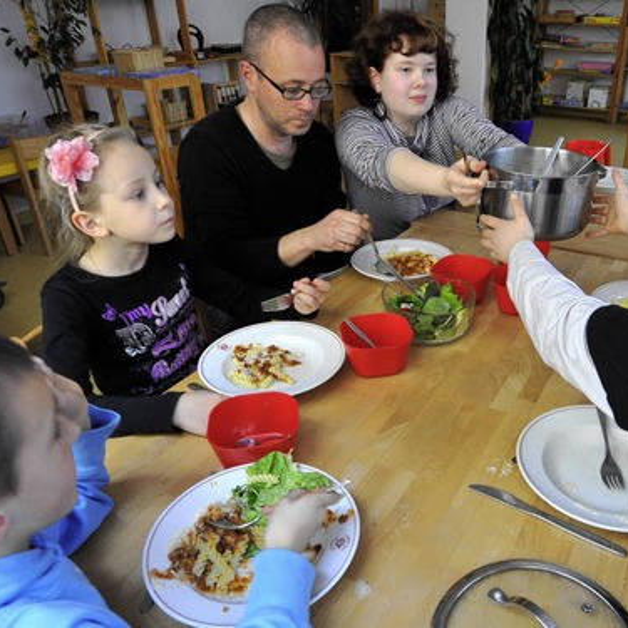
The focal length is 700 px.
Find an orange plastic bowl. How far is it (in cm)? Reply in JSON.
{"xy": [252, 424], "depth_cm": 98.7}
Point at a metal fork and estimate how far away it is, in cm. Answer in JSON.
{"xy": [290, 297], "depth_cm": 133.5}
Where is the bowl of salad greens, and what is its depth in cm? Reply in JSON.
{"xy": [432, 308], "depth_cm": 120.6}
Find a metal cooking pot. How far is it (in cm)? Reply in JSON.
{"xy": [541, 193], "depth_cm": 112.7}
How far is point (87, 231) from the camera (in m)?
1.290
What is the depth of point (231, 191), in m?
1.677
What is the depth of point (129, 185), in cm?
128.0
